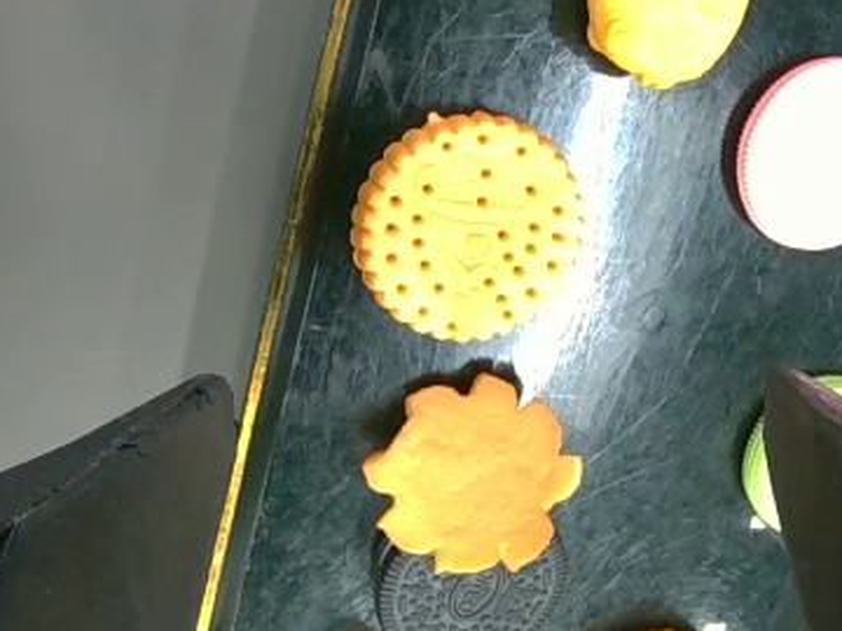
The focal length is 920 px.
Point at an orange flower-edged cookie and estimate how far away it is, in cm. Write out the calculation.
Position in the image: (473, 473)
Endpoints: (399, 432), (554, 525)
Apparent size = √((554 - 399)² + (525 - 432)²) = 181 px
Actual size ≈ 3.8 cm
Distance = focal length × actual size / apparent size = 920 × 3.8 / 181 = 19.3 cm
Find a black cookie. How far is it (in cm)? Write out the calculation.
Position in the image: (447, 620)
Endpoints: (377, 611), (557, 598)
Apparent size = √((557 - 377)² + (611 - 598)²) = 180 px
Actual size ≈ 4.3 cm
Distance = focal length × actual size / apparent size = 920 × 4.3 / 180 = 22.0 cm
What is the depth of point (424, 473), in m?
0.196
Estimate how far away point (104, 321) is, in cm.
18.7
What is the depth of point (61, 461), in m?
0.104
